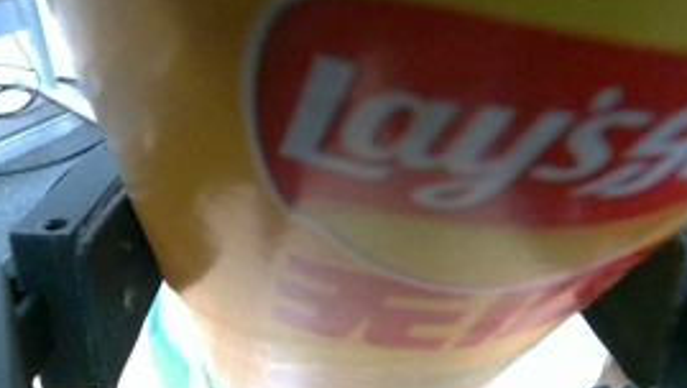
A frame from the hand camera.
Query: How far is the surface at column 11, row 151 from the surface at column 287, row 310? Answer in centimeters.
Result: I get 188.6 centimeters.
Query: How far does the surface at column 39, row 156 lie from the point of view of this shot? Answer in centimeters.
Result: 164.3 centimeters from the camera.
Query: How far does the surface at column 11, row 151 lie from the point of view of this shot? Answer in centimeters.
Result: Close to 165.1 centimeters.
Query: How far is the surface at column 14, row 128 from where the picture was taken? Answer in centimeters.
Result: Its depth is about 174.0 centimeters.
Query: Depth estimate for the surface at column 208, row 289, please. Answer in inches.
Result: I'd estimate 2.8 inches.
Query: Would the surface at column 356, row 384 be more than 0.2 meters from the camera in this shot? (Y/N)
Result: N
